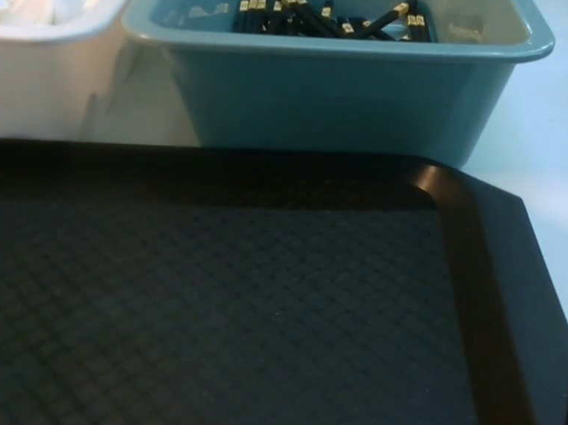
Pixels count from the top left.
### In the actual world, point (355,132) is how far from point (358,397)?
Roughly 17.6cm.

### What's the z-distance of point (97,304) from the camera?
32.3cm, roughly.

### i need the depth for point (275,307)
31.6cm, roughly.

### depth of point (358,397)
Point (358,397) sits about 27.0cm away.

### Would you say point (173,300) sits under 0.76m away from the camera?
yep

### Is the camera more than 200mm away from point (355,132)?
yep

